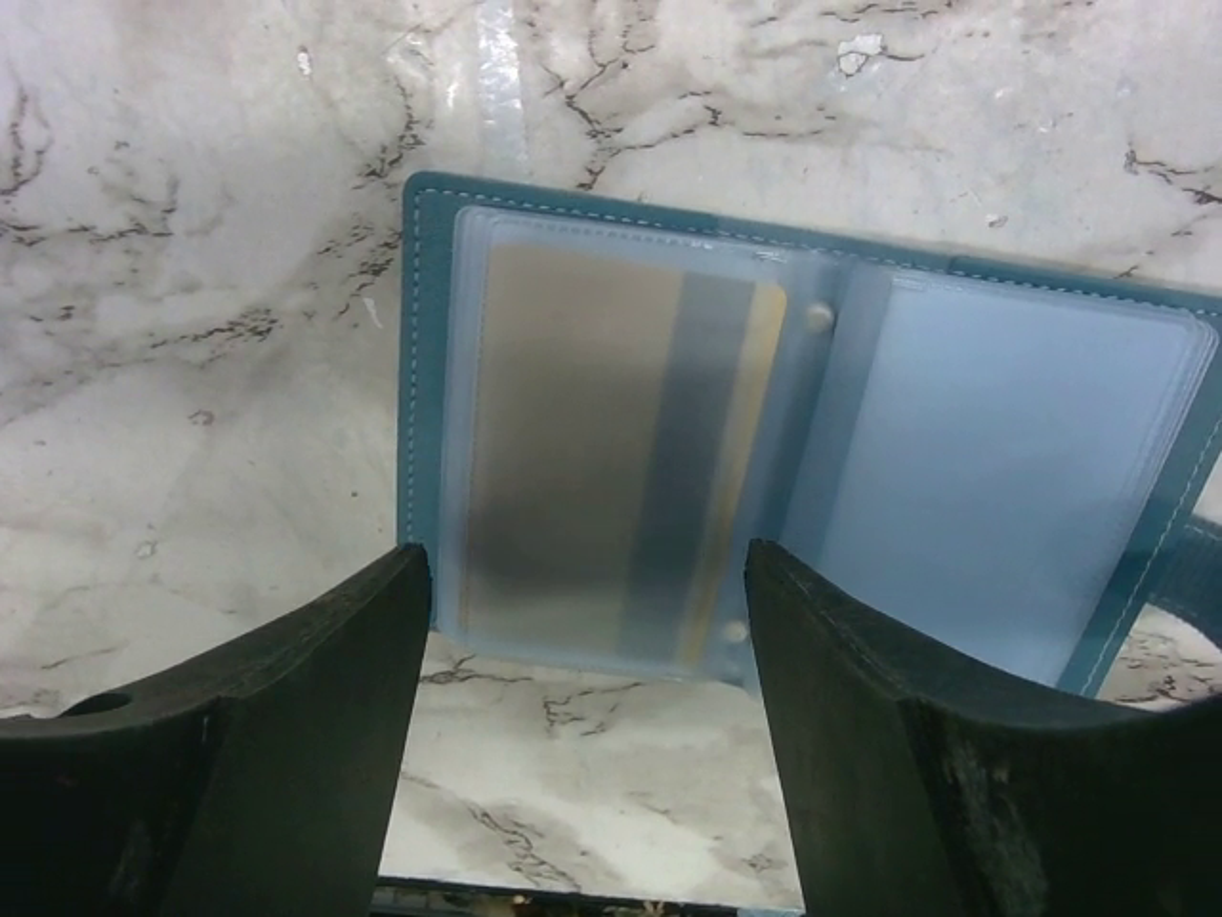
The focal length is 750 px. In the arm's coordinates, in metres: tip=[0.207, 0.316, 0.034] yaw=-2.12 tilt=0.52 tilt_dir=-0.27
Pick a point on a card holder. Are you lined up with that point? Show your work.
Card holder: pixel (646, 390)
Spot straight below the gripper: (592, 543)
Error right in the picture ≈ 0.011 m
Error up in the picture ≈ 0.034 m
Picture right, in the arm's axes = (cos(yaw), sin(yaw)) = (cos(-2.12), sin(-2.12)) = (-0.522, -0.853)
Picture up, in the arm's axes = (-sin(yaw), cos(yaw)) = (0.853, -0.522)
Move = error right × picture right + error up × picture up = 0.011 × (-0.522, -0.853) + 0.034 × (0.853, -0.522) = (0.023, -0.027) m
Goal = tip + move = (0.207, 0.316) + (0.023, -0.027) = (0.230, 0.289) m
Length of the move = √(0.023² + (-0.027)²) = 0.035 m
Lined up (within 0.02 m)? 0.035 ≥ 0.02, so no
